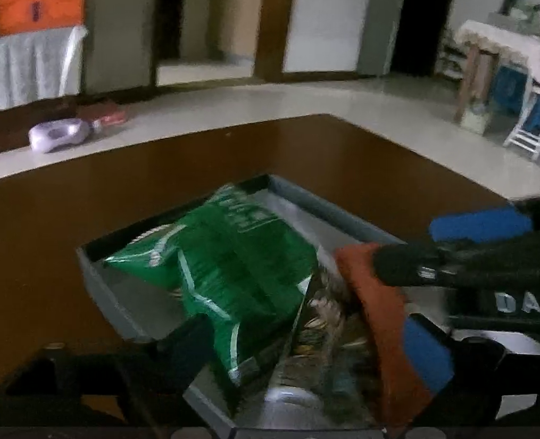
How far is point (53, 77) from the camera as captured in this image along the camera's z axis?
1600 mm

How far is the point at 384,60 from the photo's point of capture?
13.552 feet

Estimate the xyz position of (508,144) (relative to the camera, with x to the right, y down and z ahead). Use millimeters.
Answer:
(1871, -601, 2718)

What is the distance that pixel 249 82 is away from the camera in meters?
3.15

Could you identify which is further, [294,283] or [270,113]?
[270,113]

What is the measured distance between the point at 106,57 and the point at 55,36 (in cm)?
66.7

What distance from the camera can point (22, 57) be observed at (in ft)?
4.74

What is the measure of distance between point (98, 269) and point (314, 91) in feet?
10.26

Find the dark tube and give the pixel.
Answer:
(329,340)

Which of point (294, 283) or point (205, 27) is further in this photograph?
point (205, 27)

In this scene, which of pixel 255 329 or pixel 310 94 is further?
pixel 310 94

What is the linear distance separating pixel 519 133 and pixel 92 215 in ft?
10.41

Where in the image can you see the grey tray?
(118, 303)

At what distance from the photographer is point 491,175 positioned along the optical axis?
2.11 m

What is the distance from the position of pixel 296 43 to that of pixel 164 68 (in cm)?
121.1

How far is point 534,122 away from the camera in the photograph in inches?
114.18

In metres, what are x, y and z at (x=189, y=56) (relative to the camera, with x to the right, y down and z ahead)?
(-0.898, -1.750, 4.022)

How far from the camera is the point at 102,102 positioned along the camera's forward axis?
83.70 inches

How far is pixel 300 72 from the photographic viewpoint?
3422 millimetres

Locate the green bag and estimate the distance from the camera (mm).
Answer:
(227, 271), 201 mm
